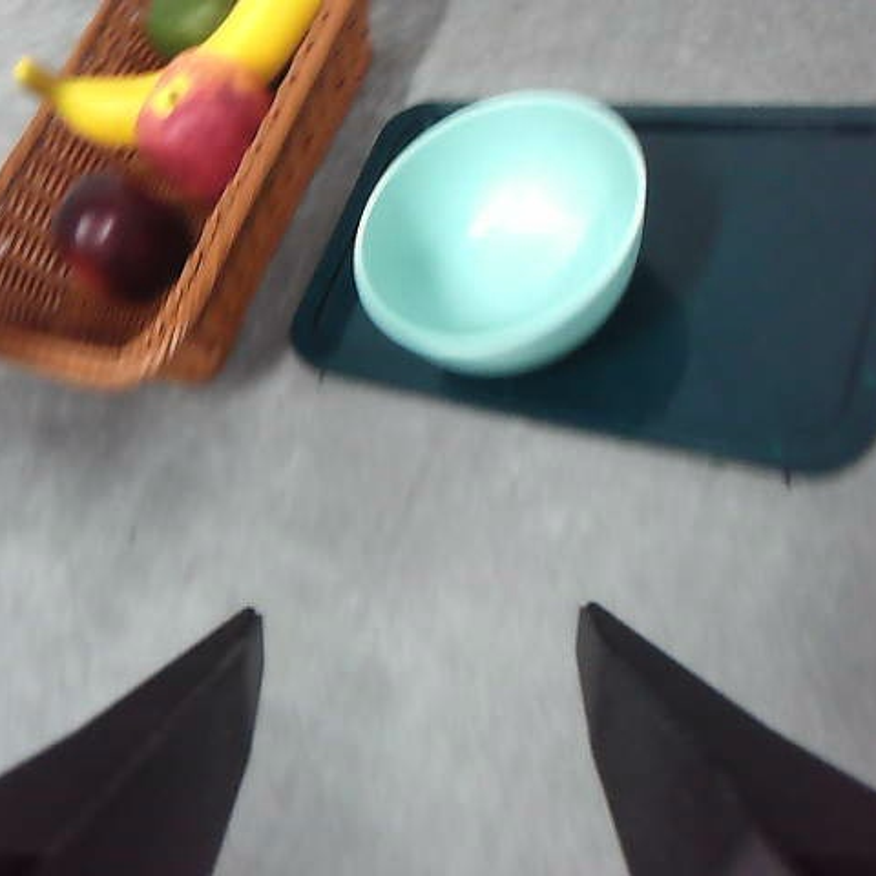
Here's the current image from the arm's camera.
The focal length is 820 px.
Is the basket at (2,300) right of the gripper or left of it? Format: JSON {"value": "left"}
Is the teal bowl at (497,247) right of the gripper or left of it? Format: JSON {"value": "right"}
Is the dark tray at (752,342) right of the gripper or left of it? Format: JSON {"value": "right"}
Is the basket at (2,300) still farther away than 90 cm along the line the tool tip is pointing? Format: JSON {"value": false}
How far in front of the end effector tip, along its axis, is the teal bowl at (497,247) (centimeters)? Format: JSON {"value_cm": 28.4}
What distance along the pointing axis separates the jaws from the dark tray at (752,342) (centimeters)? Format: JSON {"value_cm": 21.0}
